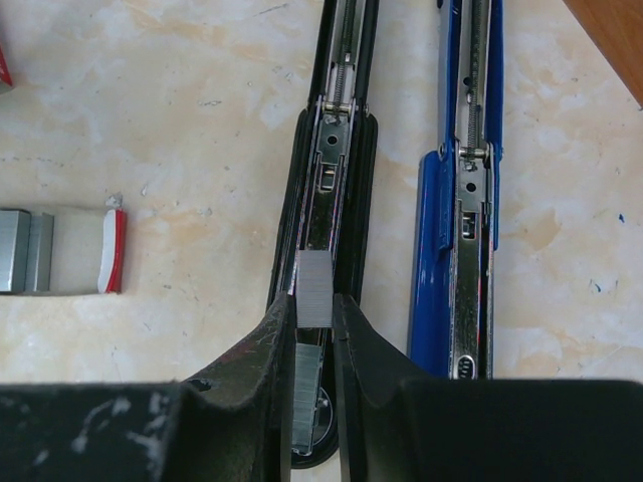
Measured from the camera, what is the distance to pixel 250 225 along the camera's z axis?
0.200 metres

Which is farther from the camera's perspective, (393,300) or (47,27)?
(47,27)

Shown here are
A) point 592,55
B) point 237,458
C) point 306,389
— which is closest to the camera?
point 237,458

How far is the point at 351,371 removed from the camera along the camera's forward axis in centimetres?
8.8

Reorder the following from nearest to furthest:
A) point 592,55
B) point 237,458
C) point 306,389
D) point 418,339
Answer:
point 237,458
point 306,389
point 418,339
point 592,55

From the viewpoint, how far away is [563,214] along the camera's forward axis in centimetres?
19.5

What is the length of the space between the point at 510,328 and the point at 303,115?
0.132 m

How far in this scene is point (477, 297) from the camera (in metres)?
0.164

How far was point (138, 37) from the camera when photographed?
21.7cm

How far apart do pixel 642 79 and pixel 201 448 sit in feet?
0.775

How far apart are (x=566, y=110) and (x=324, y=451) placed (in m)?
0.186

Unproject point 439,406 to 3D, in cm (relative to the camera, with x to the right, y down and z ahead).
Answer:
(1.0, 1.4, 3.6)

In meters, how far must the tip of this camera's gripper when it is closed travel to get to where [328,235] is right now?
0.031

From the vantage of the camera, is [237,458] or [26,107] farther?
[26,107]

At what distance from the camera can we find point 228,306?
0.641 feet

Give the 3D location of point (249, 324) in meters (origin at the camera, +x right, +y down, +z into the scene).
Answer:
(-0.032, 0.037, 0.194)

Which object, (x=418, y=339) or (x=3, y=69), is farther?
(x=3, y=69)

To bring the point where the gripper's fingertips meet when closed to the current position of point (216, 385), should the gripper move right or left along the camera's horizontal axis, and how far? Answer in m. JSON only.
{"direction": "left", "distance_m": 0.017}

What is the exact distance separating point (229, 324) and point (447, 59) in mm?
149

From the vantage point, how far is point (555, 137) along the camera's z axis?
0.656 ft

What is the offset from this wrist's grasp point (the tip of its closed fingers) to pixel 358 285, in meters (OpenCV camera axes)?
(0.016, -0.002, 0.039)

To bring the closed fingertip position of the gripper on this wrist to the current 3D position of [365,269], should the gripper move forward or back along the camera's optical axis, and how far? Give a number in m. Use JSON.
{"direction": "forward", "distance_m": 0.046}

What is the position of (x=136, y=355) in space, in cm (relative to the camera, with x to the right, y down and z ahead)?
(-8.2, 5.1, 19.4)

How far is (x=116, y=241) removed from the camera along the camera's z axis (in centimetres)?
19.3

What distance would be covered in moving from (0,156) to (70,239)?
0.188ft

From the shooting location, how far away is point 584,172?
197mm

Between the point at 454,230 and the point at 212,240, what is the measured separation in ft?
0.350
